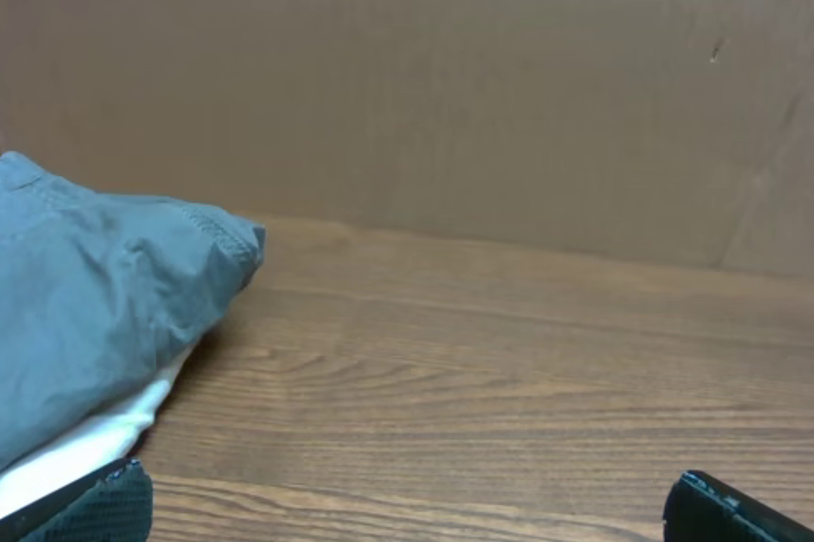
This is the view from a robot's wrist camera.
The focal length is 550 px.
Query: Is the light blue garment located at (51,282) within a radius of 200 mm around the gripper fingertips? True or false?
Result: False
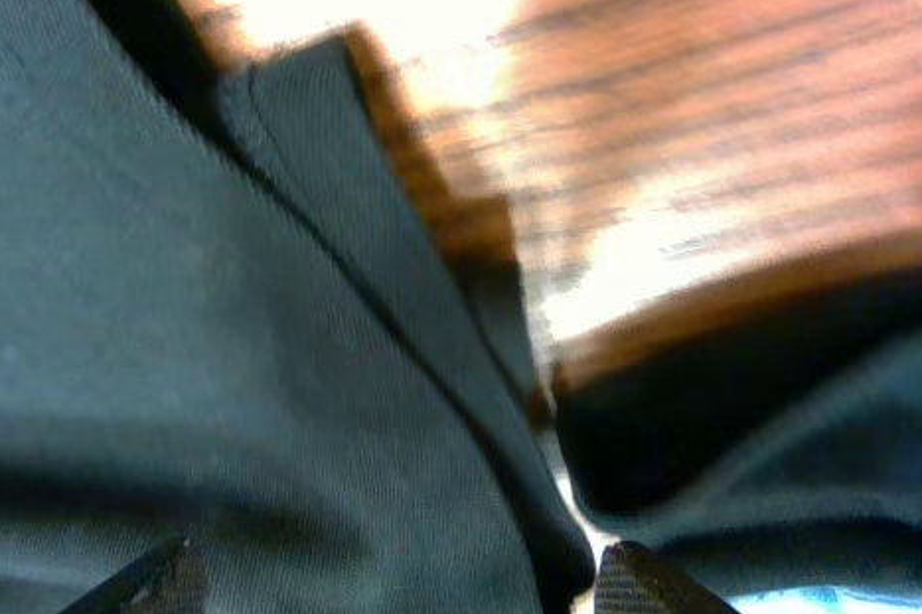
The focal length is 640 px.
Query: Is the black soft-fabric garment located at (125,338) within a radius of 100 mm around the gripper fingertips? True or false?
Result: True
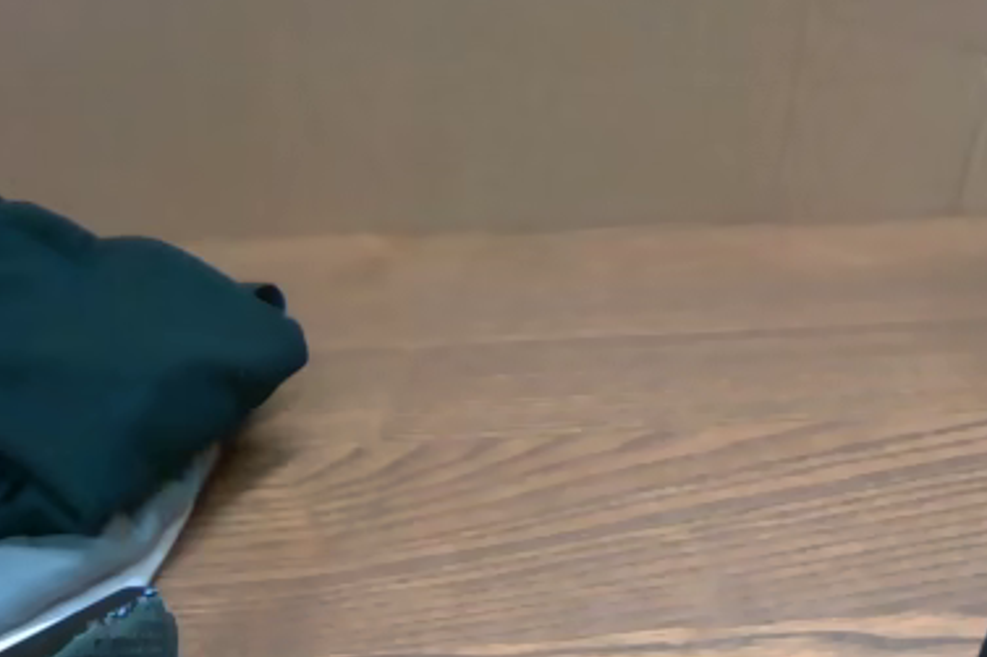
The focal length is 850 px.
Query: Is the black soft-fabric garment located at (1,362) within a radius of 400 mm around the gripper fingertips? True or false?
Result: True
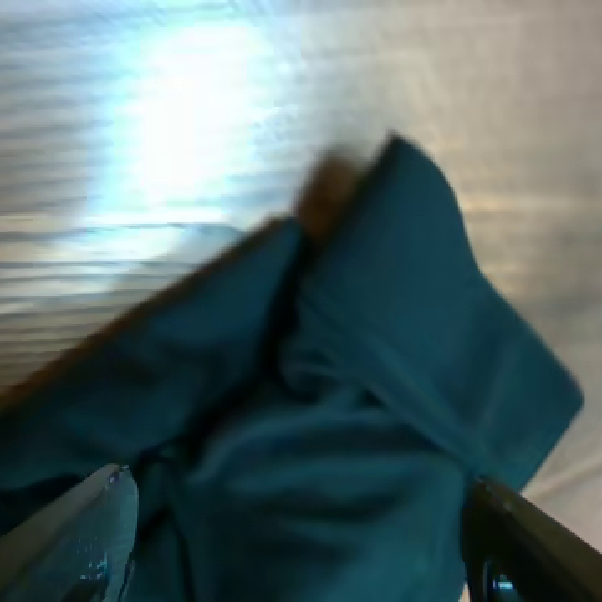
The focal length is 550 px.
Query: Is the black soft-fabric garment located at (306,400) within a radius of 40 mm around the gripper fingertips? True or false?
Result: False
